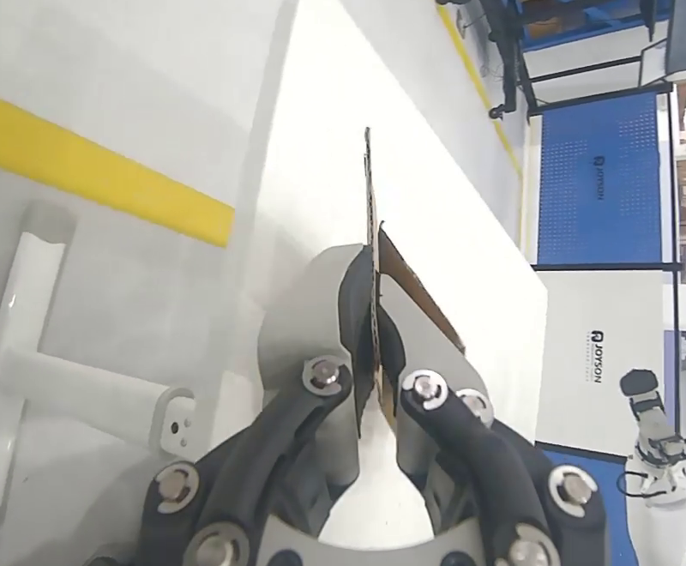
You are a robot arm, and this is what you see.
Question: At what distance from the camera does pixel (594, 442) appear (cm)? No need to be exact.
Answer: About 288 centimetres.

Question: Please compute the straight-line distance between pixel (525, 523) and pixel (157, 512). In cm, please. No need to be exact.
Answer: About 6 centimetres.

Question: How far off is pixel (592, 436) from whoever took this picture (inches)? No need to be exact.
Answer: About 114 inches.

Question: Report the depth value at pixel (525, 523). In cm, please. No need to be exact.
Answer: About 6 centimetres.

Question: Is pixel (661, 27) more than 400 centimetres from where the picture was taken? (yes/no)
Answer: No.

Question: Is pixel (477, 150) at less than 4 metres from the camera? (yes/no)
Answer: Yes.

